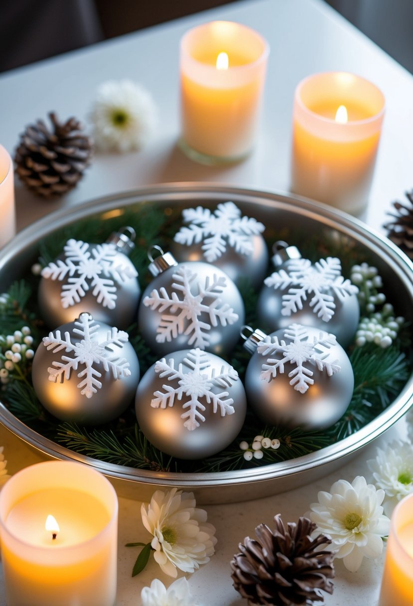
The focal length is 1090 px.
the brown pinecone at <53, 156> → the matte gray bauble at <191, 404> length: 27 centimeters
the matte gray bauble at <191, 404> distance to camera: 63 centimeters
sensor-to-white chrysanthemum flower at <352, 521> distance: 63 centimeters
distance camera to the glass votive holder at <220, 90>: 82 centimeters
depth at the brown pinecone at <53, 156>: 82 centimeters
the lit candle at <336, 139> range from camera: 78 centimeters
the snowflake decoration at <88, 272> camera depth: 69 centimeters
